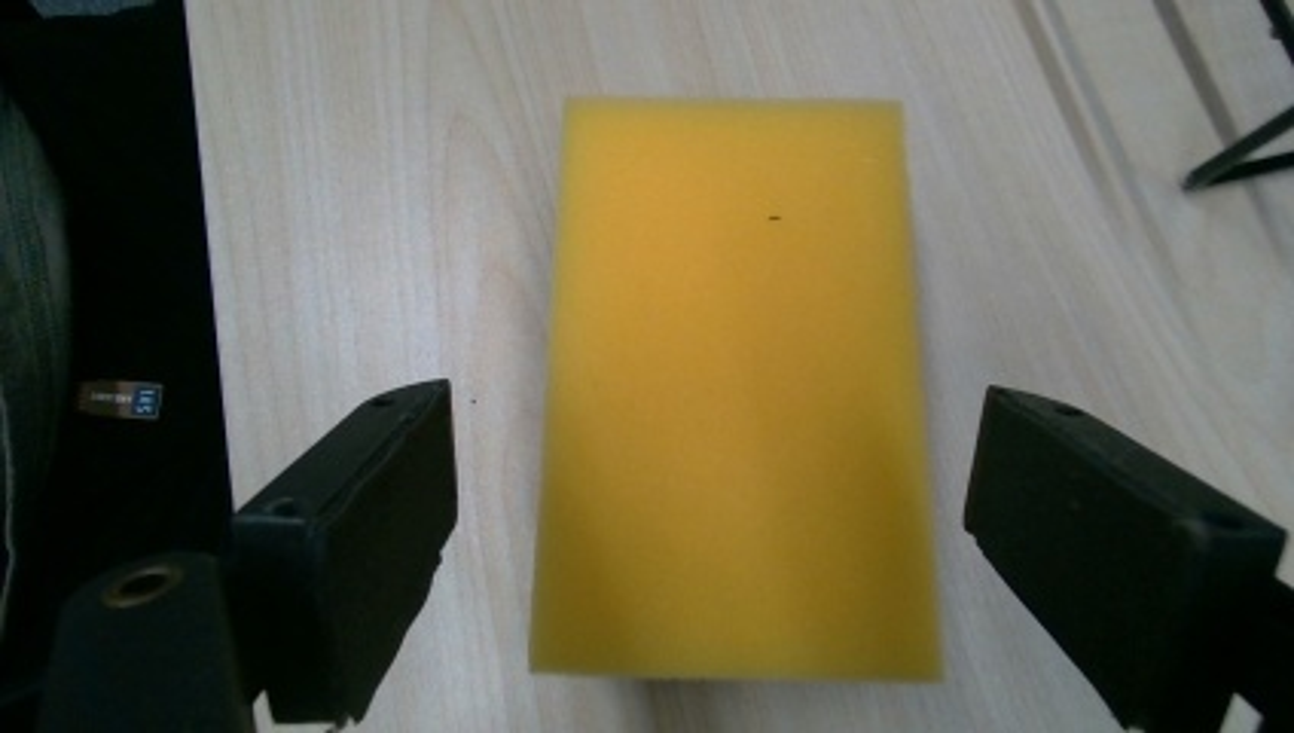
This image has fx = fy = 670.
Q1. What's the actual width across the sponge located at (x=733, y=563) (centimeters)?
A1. Around 6.7 cm, I'd say.

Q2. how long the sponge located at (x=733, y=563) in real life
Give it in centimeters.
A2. Looks like 10.8 cm.

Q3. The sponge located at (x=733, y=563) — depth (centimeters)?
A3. Looks like 11.4 cm.

